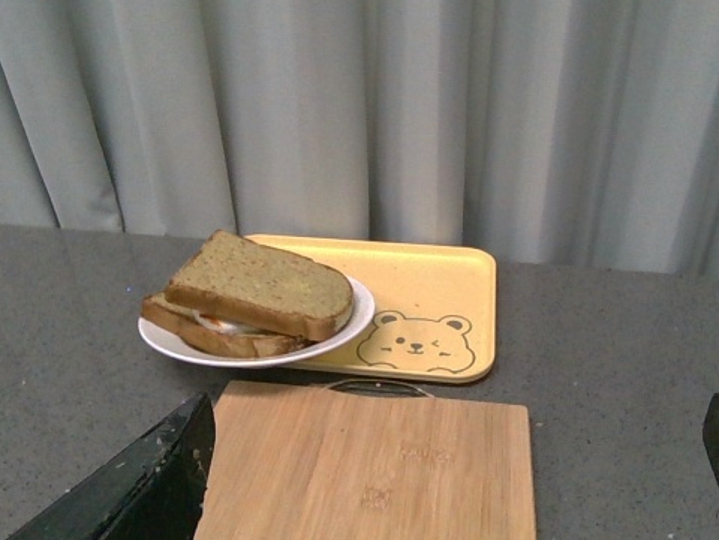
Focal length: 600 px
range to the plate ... 0.490 m
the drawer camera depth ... not in the image
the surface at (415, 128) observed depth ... 0.640 m
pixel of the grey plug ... grey plug not visible
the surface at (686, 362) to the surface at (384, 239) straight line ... 0.365 m
